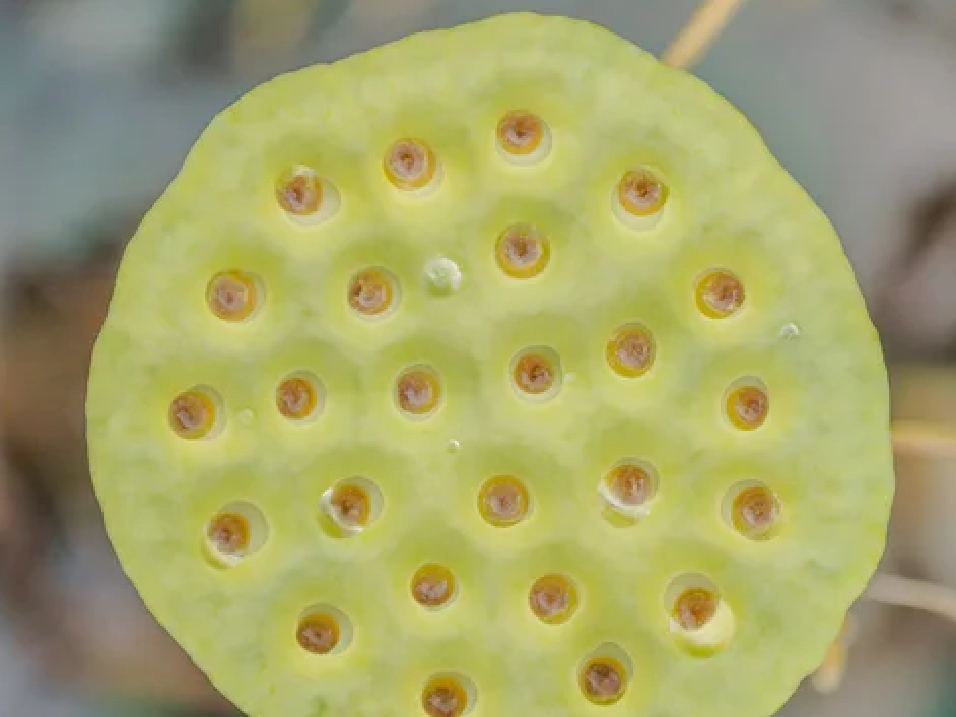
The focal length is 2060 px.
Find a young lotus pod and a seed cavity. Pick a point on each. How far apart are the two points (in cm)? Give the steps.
Young lotus pod: pixel (496, 417), depth ≈ 20.8 cm
Seed cavity: pixel (699, 614), depth ≈ 21.2 cm
Offset across the image ≈ 2.9 cm
Depth offset = 21.2 - 20.8 = 0.4 cm
Distance = sqrt(offset across the image^2 + depth offset^2) = sqrt(2.9^2 + 0.4^2) = 2.9 cm
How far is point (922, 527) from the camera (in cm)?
27.9
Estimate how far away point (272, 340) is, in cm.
20.6
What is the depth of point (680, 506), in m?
0.209
